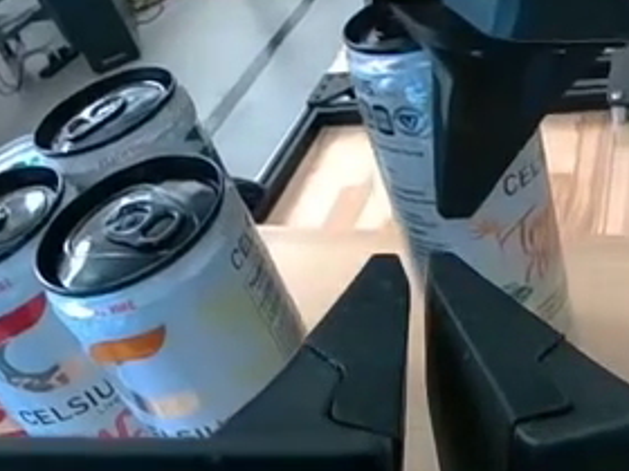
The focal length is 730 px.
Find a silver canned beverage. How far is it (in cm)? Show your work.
Location: (124, 122)
Endpoints: (34, 141), (193, 111)
Size in the image = √((193 - 34)² + (141 - 111)²) = 162 px
Physical size ≈ 5.6 cm
Depth = focal length · physical size / size in the image = 730 · 5.6 / 162 = 25.2 cm
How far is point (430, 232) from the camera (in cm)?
25.0
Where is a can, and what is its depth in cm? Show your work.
Location: (169, 297)
Endpoints: (90, 356), (255, 231)
Size in the image = √((255 - 90)² + (356 - 231)²) = 207 px
Physical size ≈ 5.1 cm
Depth = focal length · physical size / size in the image = 730 · 5.1 / 207 = 18.0 cm
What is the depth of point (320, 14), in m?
3.306
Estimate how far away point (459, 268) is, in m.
0.098
